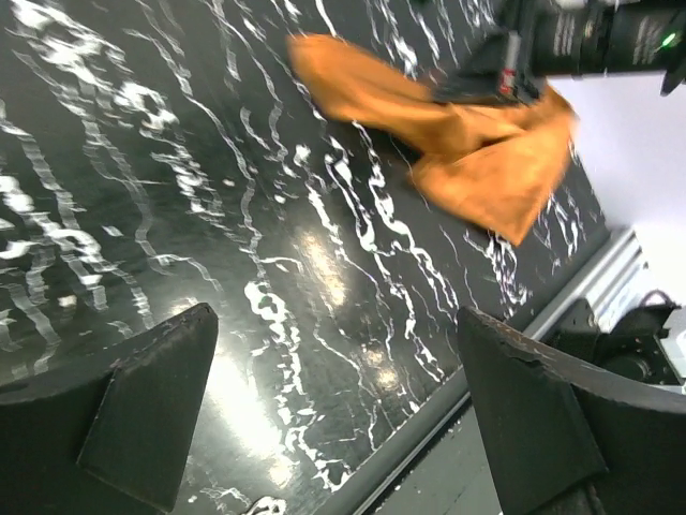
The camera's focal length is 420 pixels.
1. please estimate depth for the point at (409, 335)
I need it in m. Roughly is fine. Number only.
0.44
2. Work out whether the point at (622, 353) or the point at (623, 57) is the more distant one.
point at (622, 353)
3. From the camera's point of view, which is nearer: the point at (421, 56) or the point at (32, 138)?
point at (32, 138)
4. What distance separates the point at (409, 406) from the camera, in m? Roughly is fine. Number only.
0.43
